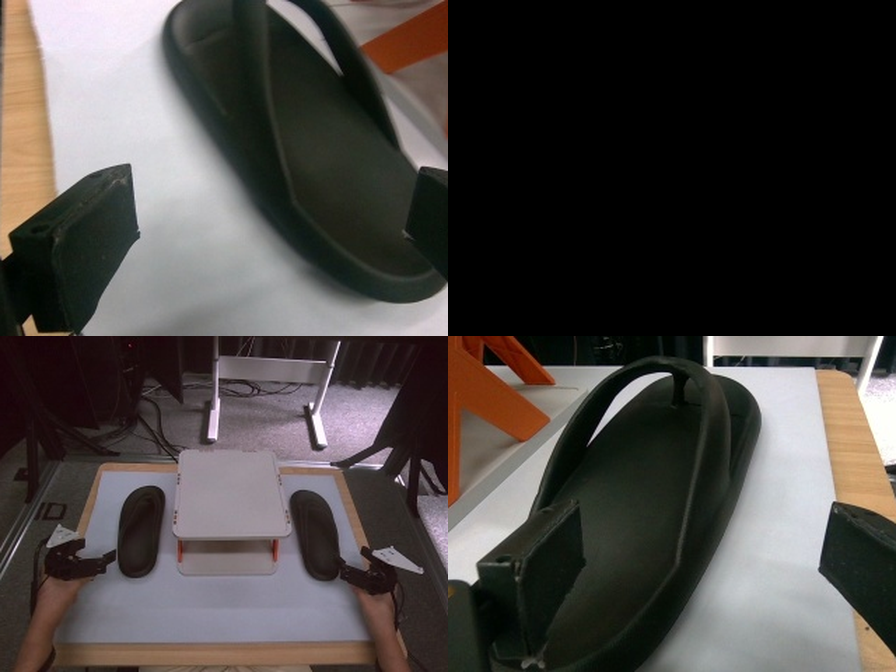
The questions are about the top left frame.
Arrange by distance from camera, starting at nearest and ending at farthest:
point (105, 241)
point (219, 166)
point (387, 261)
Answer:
point (105, 241) < point (387, 261) < point (219, 166)

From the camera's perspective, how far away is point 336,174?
0.164 meters

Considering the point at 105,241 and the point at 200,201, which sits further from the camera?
the point at 200,201

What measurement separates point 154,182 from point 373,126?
139 millimetres

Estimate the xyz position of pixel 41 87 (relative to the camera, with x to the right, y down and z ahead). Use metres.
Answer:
(-0.145, -0.064, 0.250)

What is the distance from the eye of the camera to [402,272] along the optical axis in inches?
5.24

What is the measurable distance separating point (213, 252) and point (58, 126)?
13.2cm

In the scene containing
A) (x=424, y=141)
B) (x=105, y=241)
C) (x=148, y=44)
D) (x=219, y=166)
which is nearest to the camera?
(x=105, y=241)

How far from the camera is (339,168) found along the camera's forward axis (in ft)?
0.546

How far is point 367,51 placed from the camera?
25.3 centimetres

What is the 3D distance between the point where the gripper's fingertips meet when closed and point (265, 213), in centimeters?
6.6

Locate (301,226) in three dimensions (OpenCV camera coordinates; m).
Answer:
(0.038, 0.028, 0.145)

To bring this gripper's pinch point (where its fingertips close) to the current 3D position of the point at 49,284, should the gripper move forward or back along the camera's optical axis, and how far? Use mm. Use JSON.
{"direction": "back", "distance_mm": 51}

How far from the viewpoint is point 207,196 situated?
18.0 centimetres

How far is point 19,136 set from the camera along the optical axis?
220mm

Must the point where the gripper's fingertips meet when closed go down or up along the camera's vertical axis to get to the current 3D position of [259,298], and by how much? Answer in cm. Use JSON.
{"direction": "down", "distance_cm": 5.7}

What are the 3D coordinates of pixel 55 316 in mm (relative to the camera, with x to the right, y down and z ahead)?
(-34, 30, 63)

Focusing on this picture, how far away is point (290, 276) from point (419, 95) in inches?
7.18

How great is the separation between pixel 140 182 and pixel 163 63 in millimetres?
113

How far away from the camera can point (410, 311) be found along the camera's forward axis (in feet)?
0.483

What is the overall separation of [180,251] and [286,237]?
58 millimetres

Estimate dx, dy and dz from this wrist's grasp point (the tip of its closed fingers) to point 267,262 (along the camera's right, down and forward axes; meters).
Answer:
(0.006, 0.042, 0.046)

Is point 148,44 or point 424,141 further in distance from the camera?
point 148,44

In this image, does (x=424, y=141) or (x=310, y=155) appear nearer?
(x=310, y=155)

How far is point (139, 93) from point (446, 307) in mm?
231

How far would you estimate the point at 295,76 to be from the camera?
0.698 feet

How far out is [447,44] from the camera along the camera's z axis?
0.191 meters
